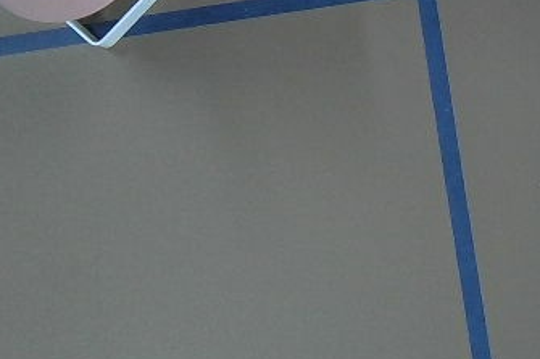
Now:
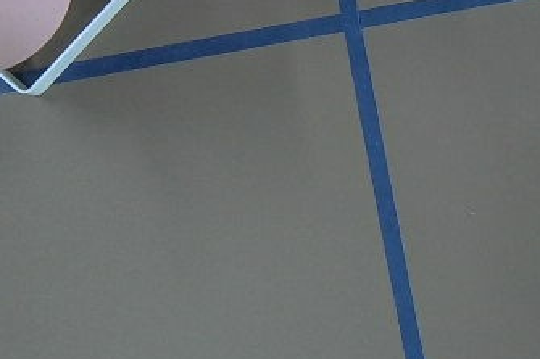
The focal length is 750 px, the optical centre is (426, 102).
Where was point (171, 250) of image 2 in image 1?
[236, 208]
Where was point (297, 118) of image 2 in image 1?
[366, 80]
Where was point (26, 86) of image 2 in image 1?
[97, 38]
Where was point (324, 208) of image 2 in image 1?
[391, 173]
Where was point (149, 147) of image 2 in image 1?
[216, 104]
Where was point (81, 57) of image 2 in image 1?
[152, 10]
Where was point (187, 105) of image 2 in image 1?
[256, 63]
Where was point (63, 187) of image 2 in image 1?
[130, 141]
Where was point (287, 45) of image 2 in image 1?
[358, 6]
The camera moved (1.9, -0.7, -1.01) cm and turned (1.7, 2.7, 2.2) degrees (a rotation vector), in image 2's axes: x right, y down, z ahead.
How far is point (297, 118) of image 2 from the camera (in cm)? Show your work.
Same point in image 1: (366, 80)
Lens distortion: small
With the camera's turn undone = (366, 80) rotated by (-1.7, -2.7, -2.2) degrees = (330, 105)
Disparity in x = 330 - 297 = 33 px
Pixels from centre = 330 - 426 = -96 px
Depth = (focal length * move right - pixels from centre * move ahead) / disparity = (750 * 1.9 - (-96) * (-1.01)) / 33 = (1425 - 96.96) / 33 = 1328.04 / 33 = 40.2 cm
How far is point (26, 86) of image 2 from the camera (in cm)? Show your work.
Same point in image 1: (97, 38)
Lens distortion: small
With the camera's turn undone = (97, 38) rotated by (-1.7, -2.7, -2.2) degrees = (53, 73)
Disparity in x = 53 - 26 = 27 px
Pixels from centre = 53 - 426 = -373 px
Depth = (focal length * move right - pixels from centre * move ahead) / disparity = (750 * 1.9 - (-373) * (-1.01)) / 27 = (1425 - 376.73) / 27 = 1048.27 / 27 = 38.8 cm
